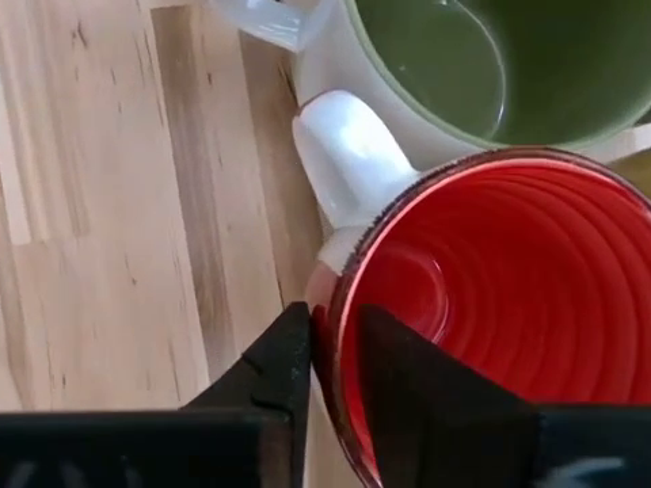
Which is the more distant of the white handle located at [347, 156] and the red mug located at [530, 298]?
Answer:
The red mug, it's more distant.
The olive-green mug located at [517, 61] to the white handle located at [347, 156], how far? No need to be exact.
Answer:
My estimate is 121 millimeters.
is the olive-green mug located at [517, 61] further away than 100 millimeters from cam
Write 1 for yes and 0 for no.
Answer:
1
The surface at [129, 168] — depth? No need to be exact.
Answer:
Estimated at 224 millimeters.
